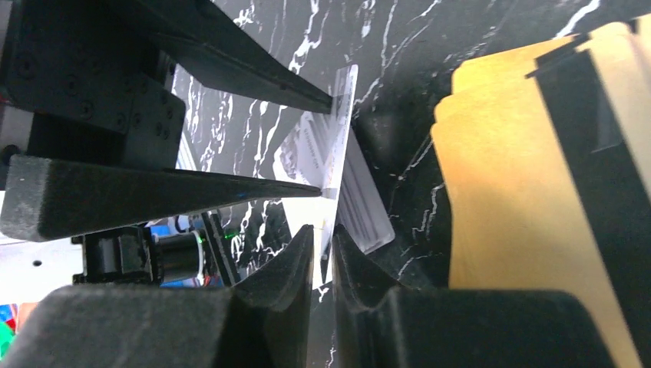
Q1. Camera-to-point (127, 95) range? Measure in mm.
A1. 126

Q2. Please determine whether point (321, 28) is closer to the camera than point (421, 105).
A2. no

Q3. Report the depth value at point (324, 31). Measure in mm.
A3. 204

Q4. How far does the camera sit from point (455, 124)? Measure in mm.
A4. 111

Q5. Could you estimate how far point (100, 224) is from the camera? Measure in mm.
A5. 99

